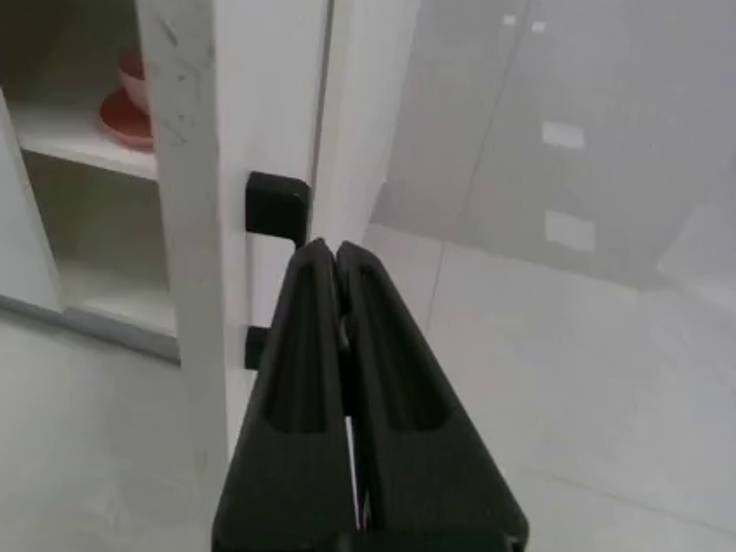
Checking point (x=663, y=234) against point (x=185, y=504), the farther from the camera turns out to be point (x=663, y=234).
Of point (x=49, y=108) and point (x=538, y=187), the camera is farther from point (x=538, y=187).
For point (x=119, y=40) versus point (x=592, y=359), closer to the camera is point (x=119, y=40).
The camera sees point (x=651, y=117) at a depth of 1050 mm.
